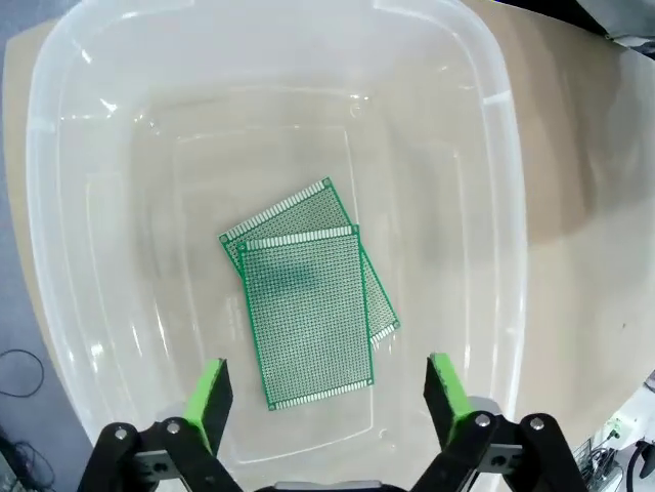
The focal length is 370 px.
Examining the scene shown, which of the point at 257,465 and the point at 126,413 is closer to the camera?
the point at 126,413

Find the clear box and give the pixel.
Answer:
(496, 154)

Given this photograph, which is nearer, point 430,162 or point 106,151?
point 106,151

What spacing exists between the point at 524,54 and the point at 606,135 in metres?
0.165

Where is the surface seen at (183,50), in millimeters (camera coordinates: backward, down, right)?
(-153, -97, -71)

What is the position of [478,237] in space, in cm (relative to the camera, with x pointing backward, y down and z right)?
(-18.9, -0.7, 8.1)

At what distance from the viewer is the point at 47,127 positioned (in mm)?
101

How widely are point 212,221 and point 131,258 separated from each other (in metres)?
0.056

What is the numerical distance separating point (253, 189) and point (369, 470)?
25.2cm

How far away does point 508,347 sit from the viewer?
0.180 meters

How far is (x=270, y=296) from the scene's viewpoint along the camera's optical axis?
233 millimetres

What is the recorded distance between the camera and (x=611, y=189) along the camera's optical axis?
1.151ft

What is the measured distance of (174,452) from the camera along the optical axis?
0.281 ft

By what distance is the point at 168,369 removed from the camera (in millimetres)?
217

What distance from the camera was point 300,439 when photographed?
0.255 metres

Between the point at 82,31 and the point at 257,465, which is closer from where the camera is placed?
the point at 82,31

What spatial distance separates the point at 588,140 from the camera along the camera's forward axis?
32.6 cm

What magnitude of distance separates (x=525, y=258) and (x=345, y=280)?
119mm
